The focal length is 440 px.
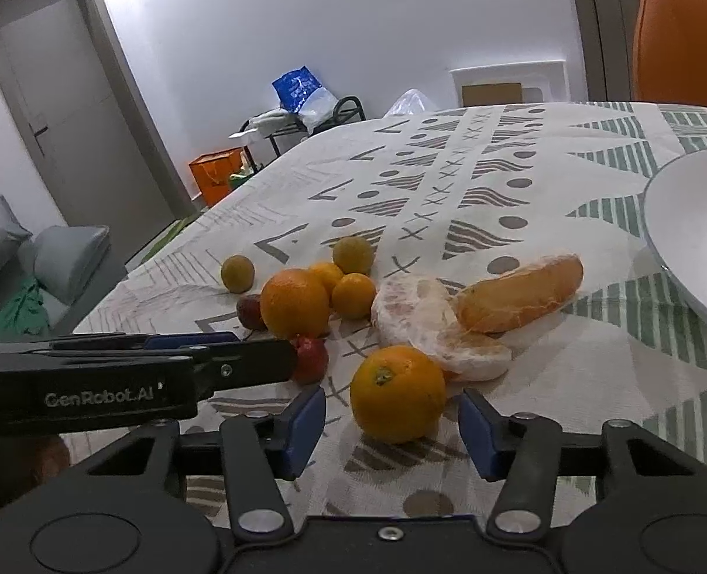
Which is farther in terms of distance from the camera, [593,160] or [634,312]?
[593,160]

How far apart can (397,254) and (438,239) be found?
2.8cm

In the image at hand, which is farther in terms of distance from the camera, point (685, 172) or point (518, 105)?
point (518, 105)

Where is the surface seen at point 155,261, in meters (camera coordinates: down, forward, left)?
(-0.026, 0.420, 0.205)

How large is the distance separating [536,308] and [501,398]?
0.05 meters

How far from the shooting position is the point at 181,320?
12.21 inches

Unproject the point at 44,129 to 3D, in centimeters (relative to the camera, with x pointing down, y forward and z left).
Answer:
(-91.1, 195.8, 182.1)

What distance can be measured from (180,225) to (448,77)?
1913 mm

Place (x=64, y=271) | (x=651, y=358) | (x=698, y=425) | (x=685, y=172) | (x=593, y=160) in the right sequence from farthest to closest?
1. (x=64, y=271)
2. (x=593, y=160)
3. (x=685, y=172)
4. (x=651, y=358)
5. (x=698, y=425)

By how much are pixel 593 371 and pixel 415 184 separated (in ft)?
0.77

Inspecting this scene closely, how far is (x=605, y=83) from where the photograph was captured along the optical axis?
4.287ft

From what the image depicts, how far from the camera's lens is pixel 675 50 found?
43.7cm

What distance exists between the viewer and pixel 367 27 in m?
1.64

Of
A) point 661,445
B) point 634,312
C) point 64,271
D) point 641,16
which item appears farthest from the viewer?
point 64,271

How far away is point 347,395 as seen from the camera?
205 millimetres

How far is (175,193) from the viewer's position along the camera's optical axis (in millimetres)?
2694

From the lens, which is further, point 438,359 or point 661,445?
point 438,359

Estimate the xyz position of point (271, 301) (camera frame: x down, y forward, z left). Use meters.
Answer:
(0.008, 0.235, 0.045)

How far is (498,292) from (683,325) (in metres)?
0.09

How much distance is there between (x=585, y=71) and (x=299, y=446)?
1719 mm

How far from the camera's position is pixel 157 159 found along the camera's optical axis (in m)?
2.55

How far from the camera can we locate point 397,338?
0.20m

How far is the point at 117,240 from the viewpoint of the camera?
2.47m
